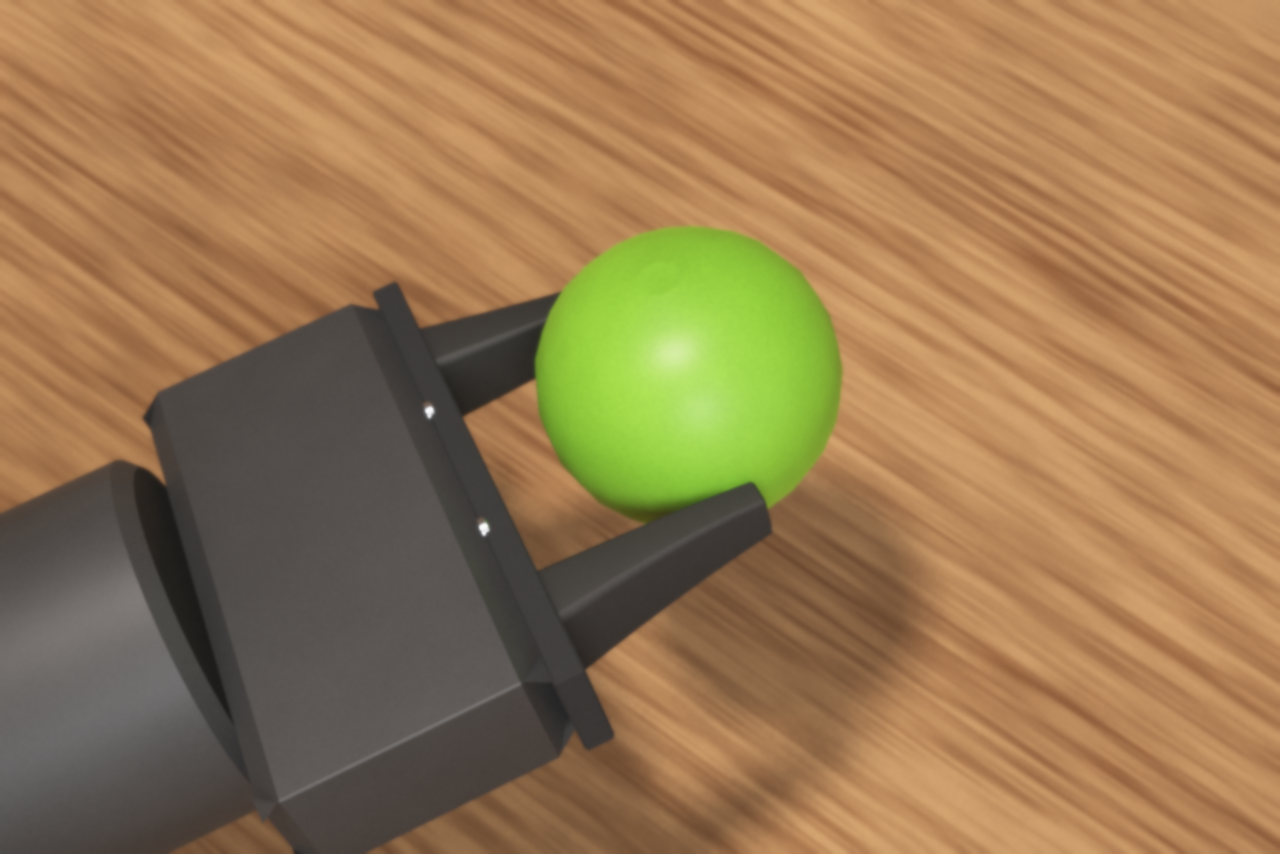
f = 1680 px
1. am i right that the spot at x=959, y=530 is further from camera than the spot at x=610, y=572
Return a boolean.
true
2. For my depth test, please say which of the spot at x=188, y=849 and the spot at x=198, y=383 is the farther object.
spot at x=188, y=849
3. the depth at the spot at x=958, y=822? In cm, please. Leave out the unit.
41.2
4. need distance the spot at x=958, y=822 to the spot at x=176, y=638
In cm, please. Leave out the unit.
21.0
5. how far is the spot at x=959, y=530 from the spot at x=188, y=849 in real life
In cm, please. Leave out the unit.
21.3
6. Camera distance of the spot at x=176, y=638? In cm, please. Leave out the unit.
28.9
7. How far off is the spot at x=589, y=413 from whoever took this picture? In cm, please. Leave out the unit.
30.8
